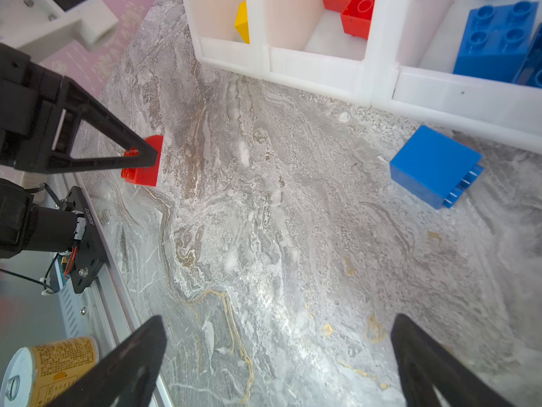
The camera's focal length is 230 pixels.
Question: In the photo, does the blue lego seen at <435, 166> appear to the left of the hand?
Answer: no

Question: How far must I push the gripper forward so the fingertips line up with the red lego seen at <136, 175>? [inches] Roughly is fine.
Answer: 6 inches

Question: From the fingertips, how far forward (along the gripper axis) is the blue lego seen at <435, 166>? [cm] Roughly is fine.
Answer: 7 centimetres

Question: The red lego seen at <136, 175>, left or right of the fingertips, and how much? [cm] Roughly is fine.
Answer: left: 13 centimetres

